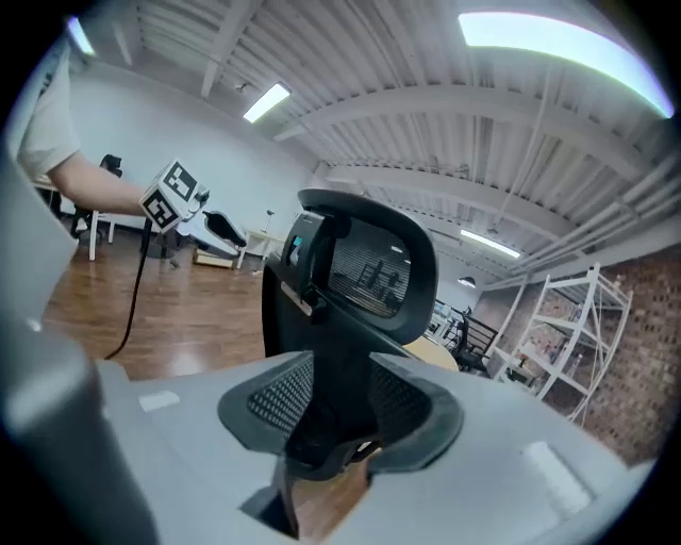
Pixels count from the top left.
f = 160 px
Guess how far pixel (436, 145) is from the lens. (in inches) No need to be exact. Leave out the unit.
68
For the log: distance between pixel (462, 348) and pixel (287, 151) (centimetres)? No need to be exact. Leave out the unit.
518
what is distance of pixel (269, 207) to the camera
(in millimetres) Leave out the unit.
3462
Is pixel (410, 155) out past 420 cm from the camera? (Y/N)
N
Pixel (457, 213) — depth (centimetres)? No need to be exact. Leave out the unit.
320
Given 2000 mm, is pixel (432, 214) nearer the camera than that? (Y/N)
N
